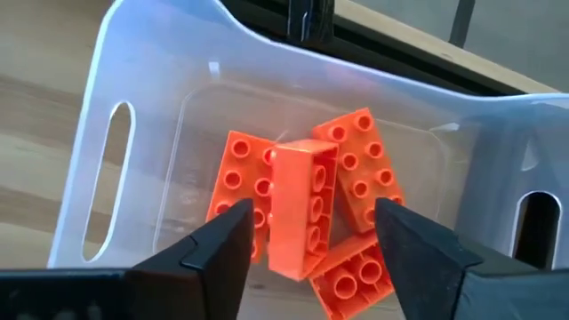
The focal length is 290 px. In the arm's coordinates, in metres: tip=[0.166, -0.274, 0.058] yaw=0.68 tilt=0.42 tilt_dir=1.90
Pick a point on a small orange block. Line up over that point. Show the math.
Small orange block: pixel (350, 280)
Where the gripper would land: (306, 203)
Offset right in the picture ≈ 0.029 m
Offset up in the picture ≈ -0.044 m
Picture right, in the arm's axes = (cos(yaw), sin(yaw)) = (cos(0.68), sin(0.68)) = (0.778, 0.629)
Picture up, in the arm's axes = (-sin(yaw), cos(yaw)) = (-0.629, 0.778)
Move = offset right × picture right + offset up × picture up = 0.029 × (0.778, 0.629) + (-0.044) × (-0.629, 0.778) = (0.050, -0.016) m
Target = tip + move = (0.166, -0.274) + (0.050, -0.016) = (0.216, -0.290) m
Length of the move = √(0.050² + (-0.016)²) = 0.052 m
Lined up already (within 0.02 m)? 0.052 ≥ 0.02, so no
